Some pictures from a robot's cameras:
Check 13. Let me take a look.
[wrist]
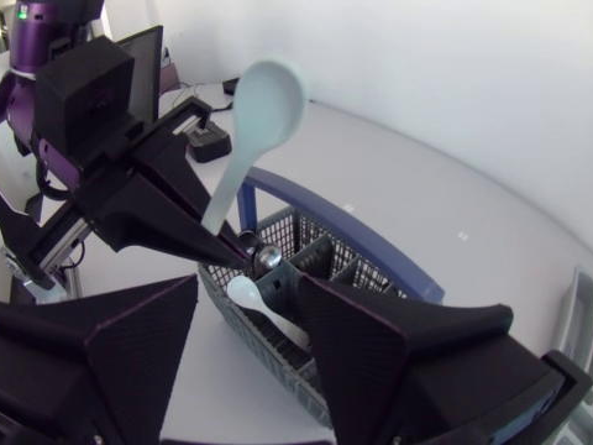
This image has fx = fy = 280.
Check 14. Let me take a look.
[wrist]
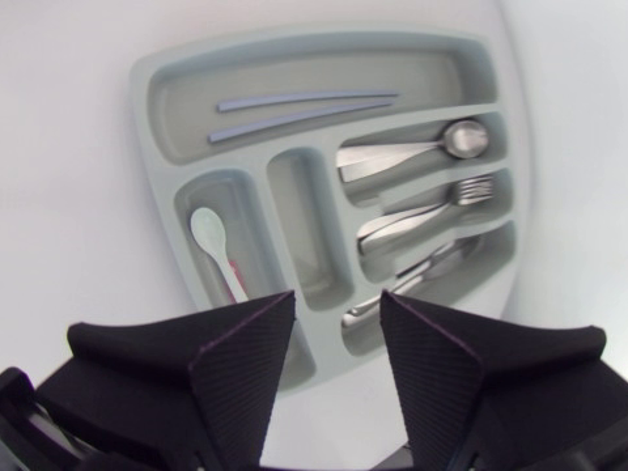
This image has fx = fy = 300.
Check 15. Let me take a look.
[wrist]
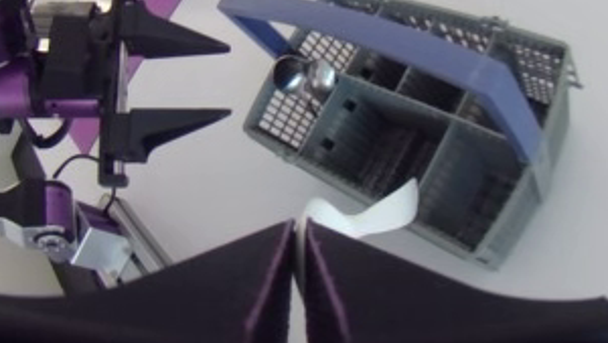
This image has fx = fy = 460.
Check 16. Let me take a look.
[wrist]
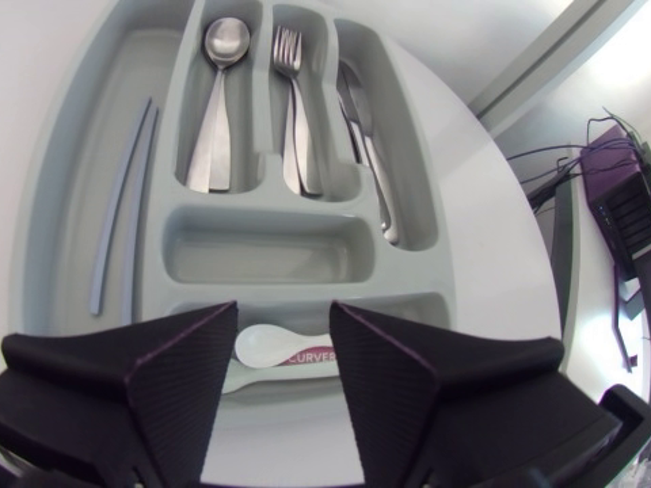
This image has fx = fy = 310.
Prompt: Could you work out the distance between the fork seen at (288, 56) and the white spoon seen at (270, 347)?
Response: roughly 26.7cm

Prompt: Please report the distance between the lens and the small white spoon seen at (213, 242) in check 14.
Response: roughly 21.7cm

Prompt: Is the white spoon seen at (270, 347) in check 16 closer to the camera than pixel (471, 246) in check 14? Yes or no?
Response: yes

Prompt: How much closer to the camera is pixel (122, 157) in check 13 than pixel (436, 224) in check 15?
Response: 19.9cm

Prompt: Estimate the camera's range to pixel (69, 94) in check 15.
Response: roughly 29.6cm

